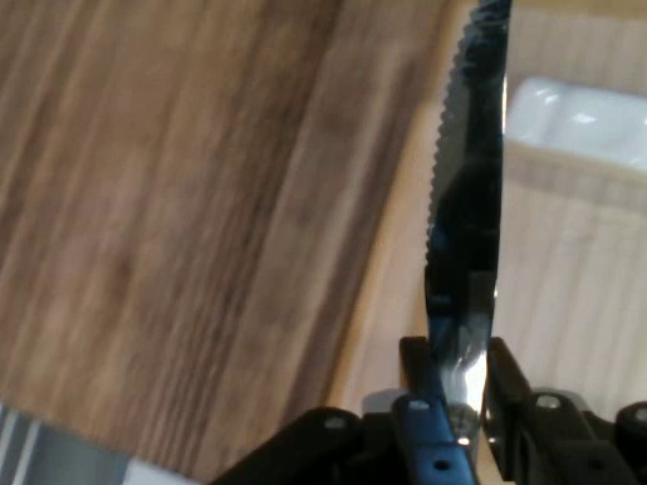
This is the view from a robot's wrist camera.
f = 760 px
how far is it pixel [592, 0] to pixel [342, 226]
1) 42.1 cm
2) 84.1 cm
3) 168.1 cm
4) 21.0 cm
4) 21.0 cm
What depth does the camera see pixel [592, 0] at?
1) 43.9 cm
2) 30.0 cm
1) 43.9 cm
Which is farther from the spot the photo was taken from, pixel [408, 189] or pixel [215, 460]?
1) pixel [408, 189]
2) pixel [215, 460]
1) pixel [408, 189]
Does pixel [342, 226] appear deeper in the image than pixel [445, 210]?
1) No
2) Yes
2) Yes
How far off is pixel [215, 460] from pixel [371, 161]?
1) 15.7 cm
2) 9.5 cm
1) 15.7 cm
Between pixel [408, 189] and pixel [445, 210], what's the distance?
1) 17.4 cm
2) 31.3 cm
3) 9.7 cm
2) 31.3 cm
